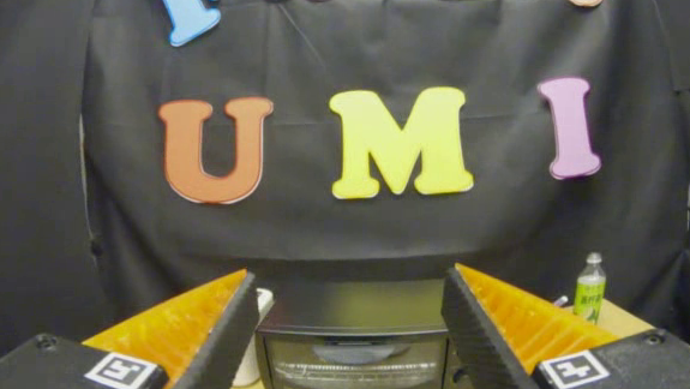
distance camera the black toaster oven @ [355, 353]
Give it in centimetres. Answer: Looks like 50.2 centimetres.
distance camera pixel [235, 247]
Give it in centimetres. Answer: Looks like 92.1 centimetres.
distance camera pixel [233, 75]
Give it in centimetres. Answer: Looks like 93.5 centimetres.
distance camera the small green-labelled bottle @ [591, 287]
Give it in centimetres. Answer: Looks like 61.5 centimetres.
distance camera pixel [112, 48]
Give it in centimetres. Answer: Looks like 88.2 centimetres.
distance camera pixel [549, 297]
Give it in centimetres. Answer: Looks like 90.8 centimetres.
